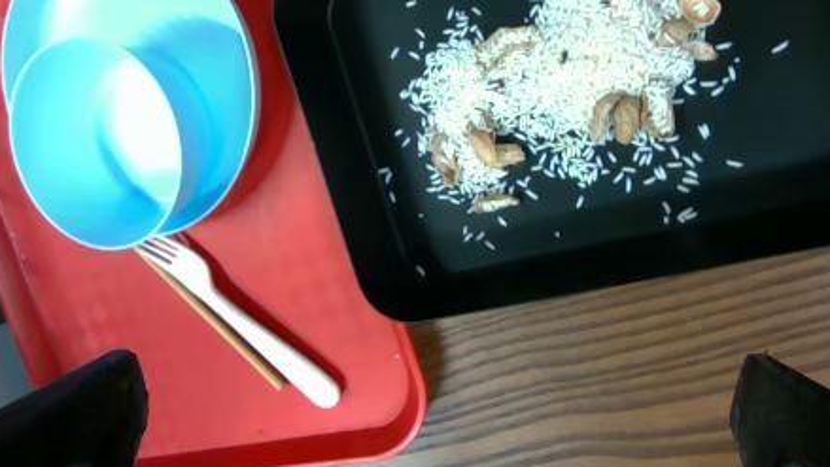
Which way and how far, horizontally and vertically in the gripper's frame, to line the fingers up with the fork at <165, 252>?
Left by 175 mm, then down by 145 mm.
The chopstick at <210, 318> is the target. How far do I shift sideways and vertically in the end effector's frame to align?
Left by 146 mm, then down by 183 mm.
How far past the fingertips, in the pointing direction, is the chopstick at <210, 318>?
238 mm.
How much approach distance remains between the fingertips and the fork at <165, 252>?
256 mm.
